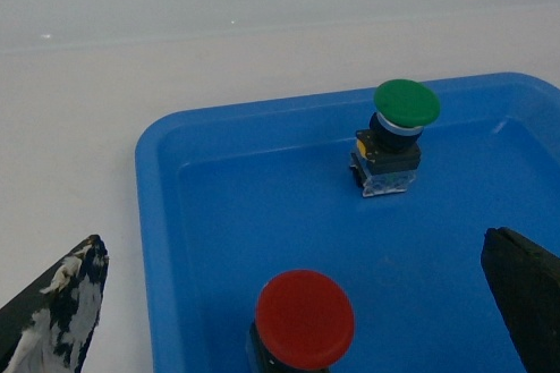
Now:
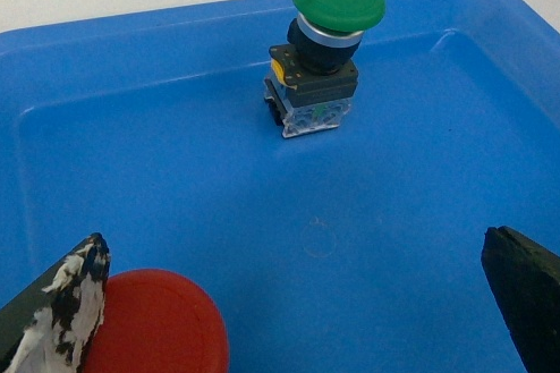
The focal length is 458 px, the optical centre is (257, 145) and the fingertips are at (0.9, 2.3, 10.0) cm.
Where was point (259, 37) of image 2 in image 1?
[346, 121]
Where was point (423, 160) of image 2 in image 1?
[474, 220]
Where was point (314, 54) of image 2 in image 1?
[388, 139]
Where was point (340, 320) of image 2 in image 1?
[400, 331]
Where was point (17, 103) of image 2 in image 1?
[178, 159]
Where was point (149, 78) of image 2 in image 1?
[266, 147]
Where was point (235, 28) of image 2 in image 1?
[330, 114]
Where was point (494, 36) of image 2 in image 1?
[543, 124]
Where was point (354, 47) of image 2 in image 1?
[417, 135]
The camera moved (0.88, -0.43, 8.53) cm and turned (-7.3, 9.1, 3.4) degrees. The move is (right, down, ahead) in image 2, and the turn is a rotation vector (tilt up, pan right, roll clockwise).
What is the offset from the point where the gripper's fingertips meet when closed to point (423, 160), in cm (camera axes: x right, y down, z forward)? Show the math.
Match in image 1: (474, 220)
Lens distortion: small
Corrected for the turn = (474, 220) rotated by (7.3, -9.1, -3.4) degrees = (391, 148)
Parallax in x = 391 - 423 = -32 px
Pixels from centre = 391 - 257 = 134 px
Depth = (focal length * move right - pixels from centre * move ahead) / parallax = (458 * 0.88 - 134 * 8.53) / (-32) = (403.04 - 1143.02) / (-32) = -739.98 / (-32) = 23.1 cm
Right of the camera = (x - centre x) * depth / focal length = (423 - 257) * 23.1 / 458 = 8.4 cm
Down from the camera = (y - centre y) * depth / focal length = (160 - 145) * 23.1 / 458 = 0.8 cm
Offset = (right, down, depth) - fingertips = (8.4, 0.8, 23.1) - (0.9, 2.3, 10.0) = (7.5, -1.5, 13.1) cm
Between the fingers? no
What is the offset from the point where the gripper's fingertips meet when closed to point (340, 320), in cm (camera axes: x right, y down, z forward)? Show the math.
Match in image 1: (400, 331)
Lens distortion: small
Corrected for the turn = (400, 331) rotated by (7.3, -9.1, -3.4) degrees = (327, 255)
Parallax in y = 255 - 320 = -65 px
Pixels from centre = 255 - 145 = 110 px
Depth = (focal length * move down - pixels from centre * move ahead) / parallax = (458 * (-0.43) - 110 * 8.53) / (-65) = (-196.94 - 938.3) / (-65) = -1135.24 / (-65) = 17.5 cm
Right of the camera = (x - centre x) * depth / focal length = (340 - 257) * 17.5 / 458 = 3.2 cm
Down from the camera = (y - centre y) * depth / focal length = (320 - 145) * 17.5 / 458 = 6.7 cm
Offset = (right, down, depth) - fingertips = (3.2, 6.7, 17.5) - (0.9, 2.3, 10.0) = (2.3, 4.4, 7.5) cm
Between the fingers? no
